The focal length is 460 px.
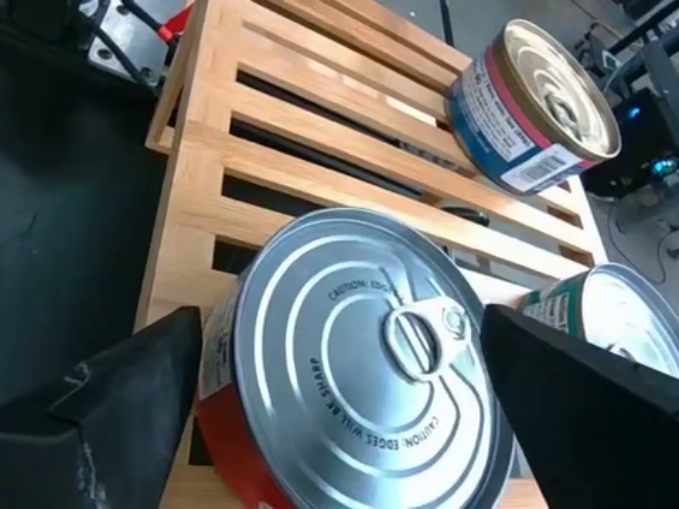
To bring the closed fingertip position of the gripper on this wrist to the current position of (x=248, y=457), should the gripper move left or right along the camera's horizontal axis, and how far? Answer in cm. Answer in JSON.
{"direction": "left", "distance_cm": 2.2}

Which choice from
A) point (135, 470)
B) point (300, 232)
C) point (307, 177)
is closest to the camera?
point (135, 470)

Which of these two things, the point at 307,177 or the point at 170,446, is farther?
the point at 307,177

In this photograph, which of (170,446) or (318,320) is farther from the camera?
(318,320)

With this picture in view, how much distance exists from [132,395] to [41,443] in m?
0.020

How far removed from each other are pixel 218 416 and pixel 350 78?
0.569ft

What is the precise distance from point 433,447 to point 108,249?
0.820ft

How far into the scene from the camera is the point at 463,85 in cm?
24.3

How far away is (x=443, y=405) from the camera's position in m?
0.123

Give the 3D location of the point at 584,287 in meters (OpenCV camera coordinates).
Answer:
(0.096, 0.013, 0.187)

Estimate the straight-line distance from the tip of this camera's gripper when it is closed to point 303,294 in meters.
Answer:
0.015

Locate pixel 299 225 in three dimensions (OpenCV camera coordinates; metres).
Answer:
(-0.011, -0.008, 0.120)

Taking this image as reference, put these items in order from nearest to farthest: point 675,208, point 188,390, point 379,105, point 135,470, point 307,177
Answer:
point 135,470
point 188,390
point 307,177
point 379,105
point 675,208

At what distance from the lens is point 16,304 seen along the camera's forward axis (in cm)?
24.7

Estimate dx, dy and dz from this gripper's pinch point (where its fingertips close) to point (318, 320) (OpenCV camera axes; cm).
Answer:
(-0.9, -0.2, 0.3)

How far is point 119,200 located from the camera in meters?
0.307

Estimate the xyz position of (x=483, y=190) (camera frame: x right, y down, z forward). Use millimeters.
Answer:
(72, -33, 238)

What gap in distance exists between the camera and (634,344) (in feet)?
0.633

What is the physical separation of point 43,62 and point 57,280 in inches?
6.59

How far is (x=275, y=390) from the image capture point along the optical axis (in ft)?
0.320

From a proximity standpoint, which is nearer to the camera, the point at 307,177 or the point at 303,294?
the point at 303,294

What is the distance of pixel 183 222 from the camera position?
13.7cm

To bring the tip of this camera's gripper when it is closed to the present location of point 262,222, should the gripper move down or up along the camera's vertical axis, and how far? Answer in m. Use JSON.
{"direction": "up", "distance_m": 0.028}

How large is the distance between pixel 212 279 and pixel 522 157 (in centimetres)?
16.5

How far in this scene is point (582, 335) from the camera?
17.5cm

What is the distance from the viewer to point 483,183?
0.797ft

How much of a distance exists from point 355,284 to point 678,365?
167 mm
